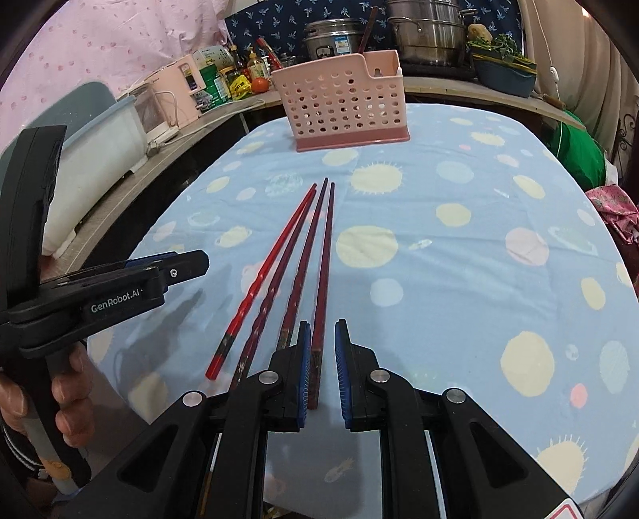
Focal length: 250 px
Between the pink perforated basket at (343,107) and the bright red chopstick at (260,278), the one more in the foreground is the bright red chopstick.
Subtracting the depth of pixel (306,466) from that of pixel (296,90) gives 7 inches.
The estimated depth of pixel (256,145) from the camera is 18 inches.
